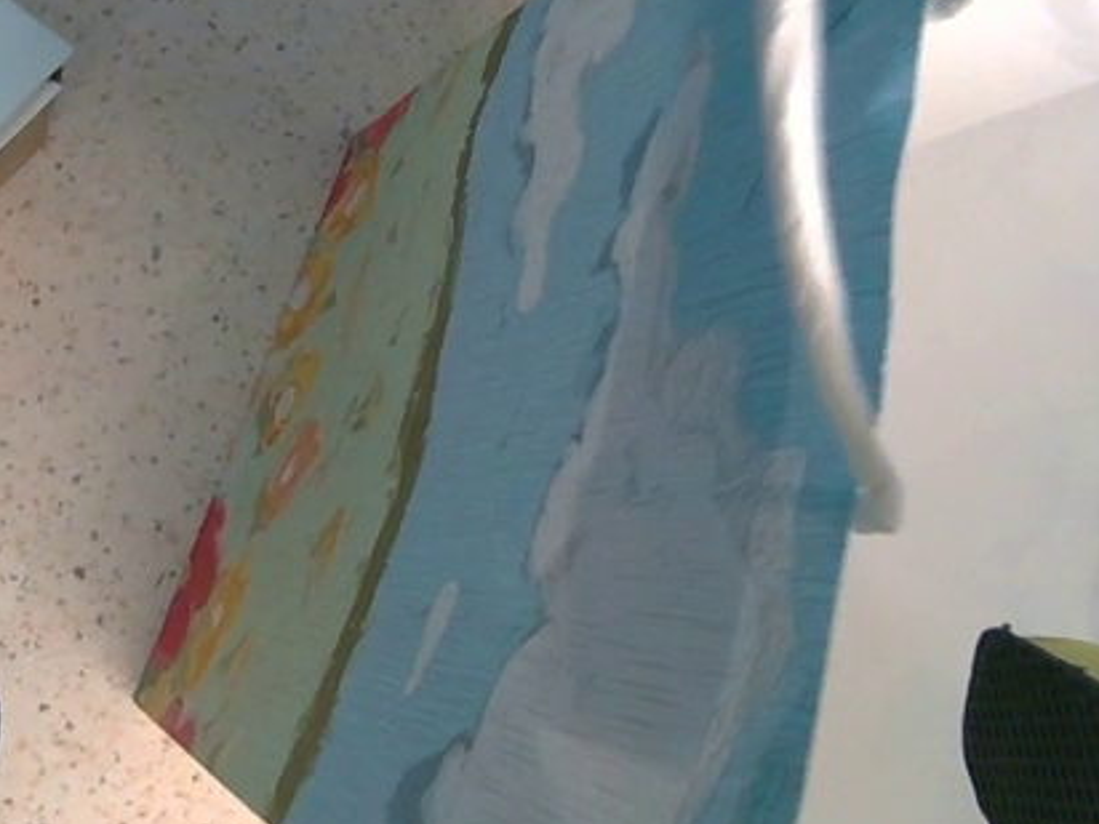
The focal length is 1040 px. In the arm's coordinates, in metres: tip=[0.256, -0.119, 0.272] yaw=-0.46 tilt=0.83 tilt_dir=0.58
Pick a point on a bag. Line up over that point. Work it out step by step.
Bag: pixel (1089, 54)
Going straight down, the gripper lands at: (64, 574)
Offset right in the image ≈ 0.171 m
Offset up in the image ≈ 0.117 m
Image right, in the arm's axes = (cos(yaw), sin(yaw)) = (cos(-0.46), sin(-0.46)) = (0.896, -0.444)
Image up, in the arm's axes = (-sin(yaw), cos(yaw)) = (0.444, 0.896)
Move = offset right × image right + offset up × image up = 0.171 × (0.896, -0.444) + 0.117 × (0.444, 0.896) = (0.205, 0.029) m
Target = tip + move = (0.256, -0.119) + (0.205, 0.029) = (0.461, -0.090) m
Length of the move = √(0.205² + 0.029²) = 0.207 m
Lined up before the move (within 0.02 m)? 0.207 ≥ 0.02, so no
